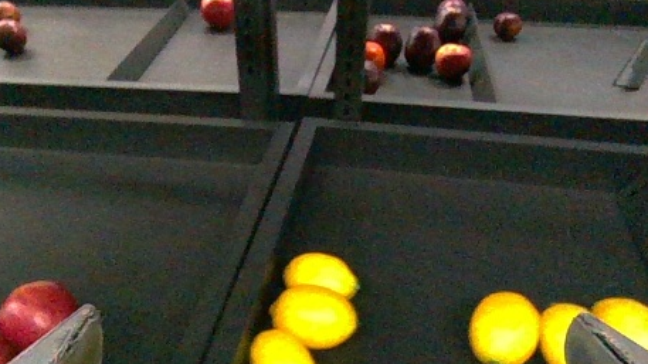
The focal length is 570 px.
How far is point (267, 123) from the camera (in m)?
0.889
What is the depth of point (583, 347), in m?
0.095
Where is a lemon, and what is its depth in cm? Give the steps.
Pixel: (505, 325)
Endpoints: (470, 330), (539, 330)
Size in pixels = 539 - 470 = 69 px
Real size ≈ 6.8 cm
Depth = focal length · real size / size in pixels = 570 · 6.8 / 69 = 56.2 cm
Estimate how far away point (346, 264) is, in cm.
73.5
